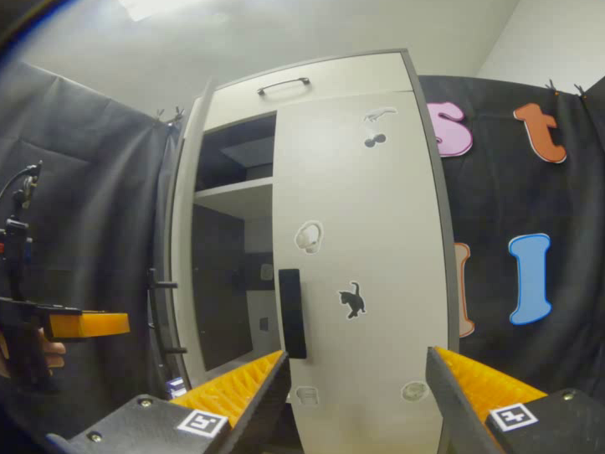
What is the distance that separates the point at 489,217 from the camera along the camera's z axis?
0.635 metres

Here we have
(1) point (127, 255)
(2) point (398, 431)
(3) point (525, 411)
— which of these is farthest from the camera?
(1) point (127, 255)

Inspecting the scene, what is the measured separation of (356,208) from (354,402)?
1.066 ft

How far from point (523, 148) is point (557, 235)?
33.8cm

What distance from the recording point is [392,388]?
0.968 feet

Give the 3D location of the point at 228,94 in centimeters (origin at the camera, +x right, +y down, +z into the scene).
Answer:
(-19.0, -35.5, 55.5)

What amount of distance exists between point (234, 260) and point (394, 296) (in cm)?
47.5

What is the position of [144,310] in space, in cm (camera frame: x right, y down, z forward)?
(-57.7, 31.3, 79.3)

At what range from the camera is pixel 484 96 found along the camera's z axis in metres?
0.673

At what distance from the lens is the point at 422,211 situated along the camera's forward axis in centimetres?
34.8

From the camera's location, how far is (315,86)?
480 millimetres

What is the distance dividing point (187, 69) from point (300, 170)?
208.5 centimetres

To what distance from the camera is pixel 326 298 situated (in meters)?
0.356

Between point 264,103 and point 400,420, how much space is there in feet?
2.256

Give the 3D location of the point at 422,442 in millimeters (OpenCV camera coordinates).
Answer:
(161, 376, 252)

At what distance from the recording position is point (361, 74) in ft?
1.495

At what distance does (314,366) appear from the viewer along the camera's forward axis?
0.336 meters

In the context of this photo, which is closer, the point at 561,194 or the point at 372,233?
the point at 372,233

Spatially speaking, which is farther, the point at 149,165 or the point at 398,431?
the point at 149,165

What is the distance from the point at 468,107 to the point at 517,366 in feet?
3.270

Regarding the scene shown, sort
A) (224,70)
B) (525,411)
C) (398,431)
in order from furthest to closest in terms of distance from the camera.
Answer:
(224,70) → (398,431) → (525,411)

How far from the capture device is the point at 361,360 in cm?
32.0
